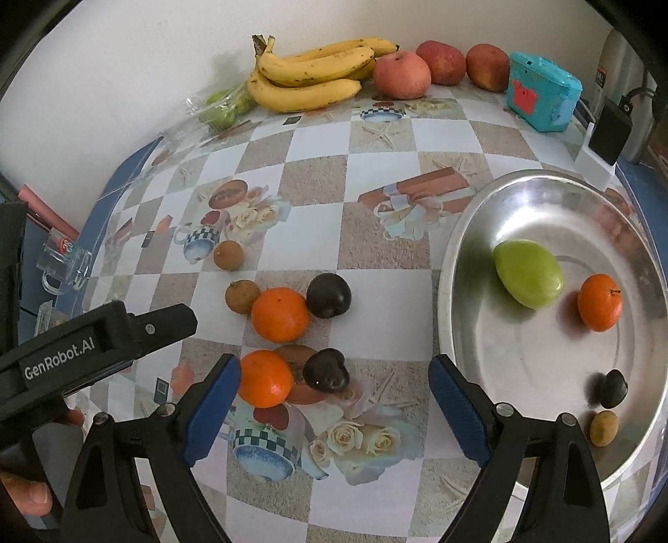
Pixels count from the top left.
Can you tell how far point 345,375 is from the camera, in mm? ~141 mm
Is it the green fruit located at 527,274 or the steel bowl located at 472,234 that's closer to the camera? the green fruit
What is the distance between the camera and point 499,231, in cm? ~15.2 cm
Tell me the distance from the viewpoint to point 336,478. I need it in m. ~0.129 m
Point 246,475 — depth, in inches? ~5.5 in
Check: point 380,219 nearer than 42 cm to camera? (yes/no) yes
